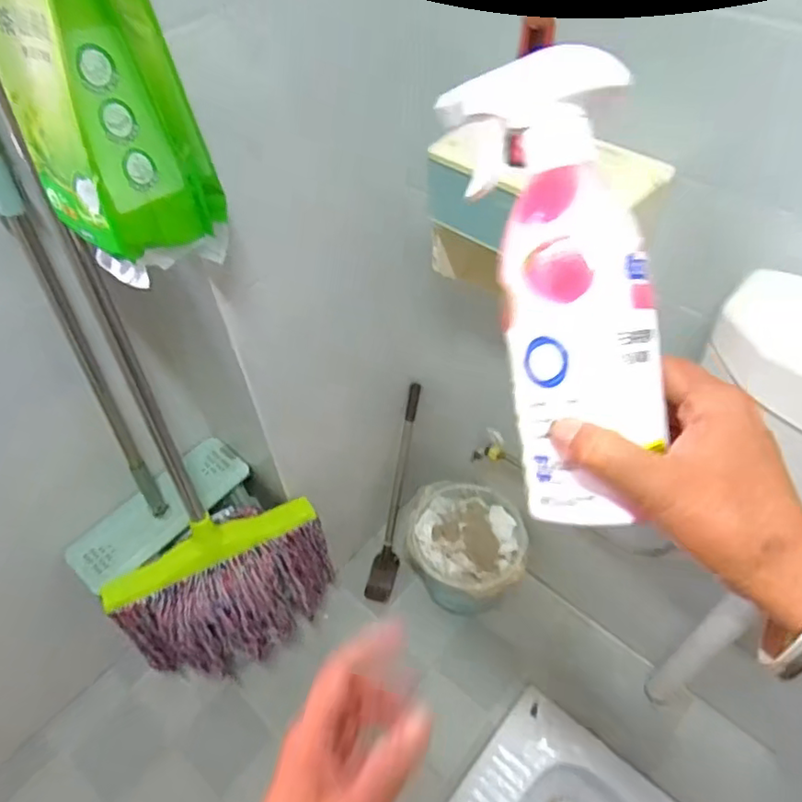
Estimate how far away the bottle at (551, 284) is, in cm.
29.5
